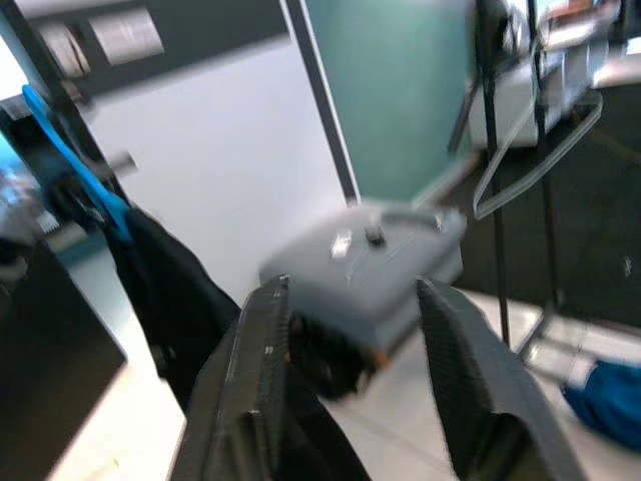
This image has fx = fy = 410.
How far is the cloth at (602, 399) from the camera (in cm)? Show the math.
Physical size ≈ 15.5 cm
Opposite edges: (602, 361), (602, 433)
Size in the image = 433 − 361 = 72 px
Distance = focal length × physical size ÷ size in the image = 410 × 15.5 ÷ 72 = 88.3 cm
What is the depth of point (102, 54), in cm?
105.3
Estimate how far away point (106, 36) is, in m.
1.052
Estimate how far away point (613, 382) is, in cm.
88.6
